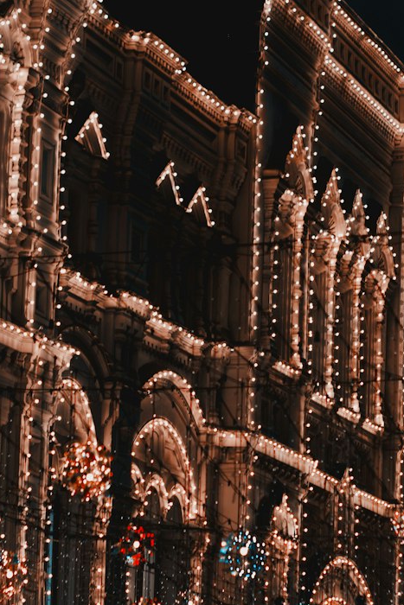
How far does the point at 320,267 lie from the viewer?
46.3m

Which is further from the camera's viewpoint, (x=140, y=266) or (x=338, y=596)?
(x=338, y=596)

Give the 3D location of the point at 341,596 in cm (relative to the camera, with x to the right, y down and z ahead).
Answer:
(246, 521, 4650)

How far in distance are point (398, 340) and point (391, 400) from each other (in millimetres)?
1165

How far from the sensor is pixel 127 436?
123 feet

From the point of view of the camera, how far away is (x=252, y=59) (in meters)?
42.8

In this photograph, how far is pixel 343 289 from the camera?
157 ft

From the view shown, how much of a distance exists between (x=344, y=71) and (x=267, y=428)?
25.1 ft

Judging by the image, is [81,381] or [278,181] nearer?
[81,381]

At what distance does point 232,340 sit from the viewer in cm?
4134

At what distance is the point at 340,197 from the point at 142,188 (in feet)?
29.8

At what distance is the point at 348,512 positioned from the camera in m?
46.6

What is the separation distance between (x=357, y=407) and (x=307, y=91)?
6.27 meters

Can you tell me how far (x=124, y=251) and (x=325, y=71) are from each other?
35.3 ft

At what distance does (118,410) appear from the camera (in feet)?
121

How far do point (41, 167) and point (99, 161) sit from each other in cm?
293

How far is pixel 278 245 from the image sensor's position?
42.4 m

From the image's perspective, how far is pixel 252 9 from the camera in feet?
141

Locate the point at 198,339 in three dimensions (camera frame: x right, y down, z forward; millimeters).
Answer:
(-53, 563, 40310)

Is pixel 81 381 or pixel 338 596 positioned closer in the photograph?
pixel 81 381

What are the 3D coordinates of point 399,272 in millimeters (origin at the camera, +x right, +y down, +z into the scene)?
(3775, -571, 50364)
